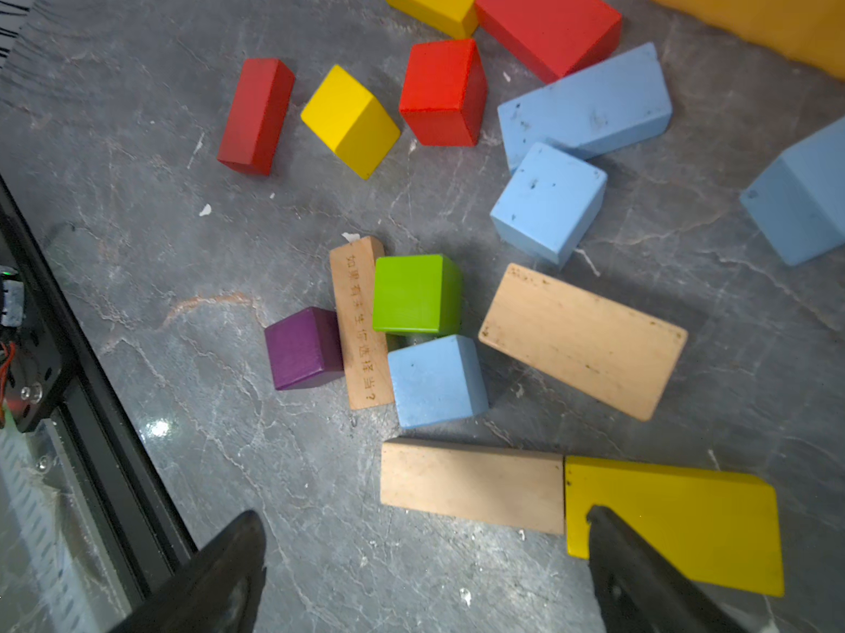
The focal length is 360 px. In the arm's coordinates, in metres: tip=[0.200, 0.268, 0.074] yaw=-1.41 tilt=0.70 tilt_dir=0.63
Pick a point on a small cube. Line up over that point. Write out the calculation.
Small cube: at (437, 380)
Spot straight below the gripper: (474, 477)
Offset right in the image ≈ -0.010 m
Offset up in the image ≈ 0.035 m
Image right, in the arm's axes = (cos(yaw), sin(yaw)) = (cos(-1.41), sin(-1.41)) = (0.160, -0.987)
Image up, in the arm's axes = (-sin(yaw), cos(yaw)) = (0.987, 0.160)
Move = offset right × image right + offset up × image up = -0.010 × (0.160, -0.987) + 0.035 × (0.987, 0.160) = (0.033, 0.015) m
New position = tip + move = (0.200, 0.268) + (0.033, 0.015) = (0.233, 0.283) m
Length of the move = √(0.033² + 0.015²) = 0.036 m
Lined up already (within 0.02 m)? 0.036 ≥ 0.02, so no
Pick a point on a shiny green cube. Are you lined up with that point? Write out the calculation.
Shiny green cube: at (415, 281)
Spot straight below the gripper: (474, 477)
Offset right in the image ≈ -0.019 m
Offset up in the image ≈ 0.071 m
Image right, in the arm's axes = (cos(yaw), sin(yaw)) = (cos(-1.41), sin(-1.41)) = (0.160, -0.987)
Image up, in the arm's axes = (-sin(yaw), cos(yaw)) = (0.987, 0.160)
Move = offset right × image right + offset up × image up = -0.019 × (0.160, -0.987) + 0.071 × (0.987, 0.160) = (0.067, 0.030) m
New position = tip + move = (0.200, 0.268) + (0.067, 0.030) = (0.267, 0.298) m
Length of the move = √(0.067² + 0.030²) = 0.073 m
Lined up (within 0.02 m)? 0.073 ≥ 0.02, so no
